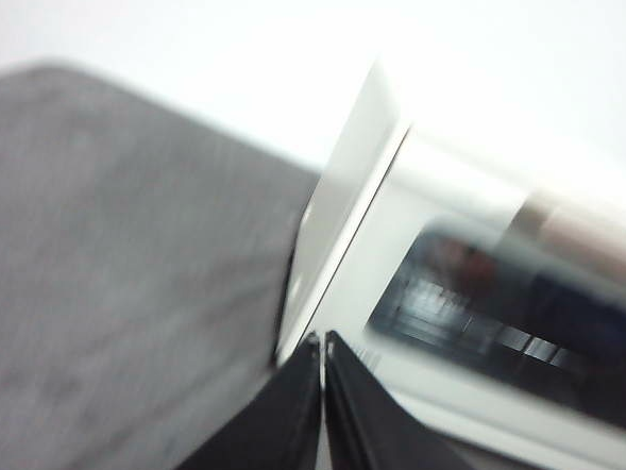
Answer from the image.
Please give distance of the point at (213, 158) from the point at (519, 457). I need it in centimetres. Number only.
47.2

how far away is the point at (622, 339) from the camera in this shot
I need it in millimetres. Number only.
305

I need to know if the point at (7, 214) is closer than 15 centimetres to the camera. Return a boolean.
False

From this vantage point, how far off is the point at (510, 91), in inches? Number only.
26.4

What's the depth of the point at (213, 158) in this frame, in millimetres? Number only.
629

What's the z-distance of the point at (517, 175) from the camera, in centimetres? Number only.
25.1

